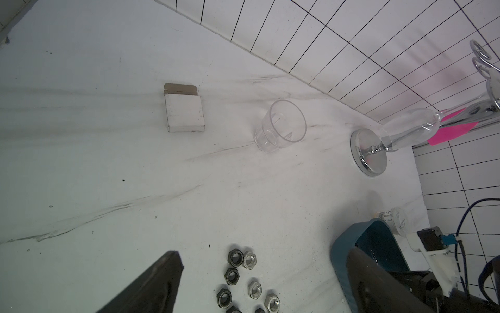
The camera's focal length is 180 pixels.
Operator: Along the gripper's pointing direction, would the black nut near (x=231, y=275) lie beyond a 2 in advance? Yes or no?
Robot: Yes.
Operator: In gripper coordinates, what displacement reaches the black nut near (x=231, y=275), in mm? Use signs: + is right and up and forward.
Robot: -41, -209, 115
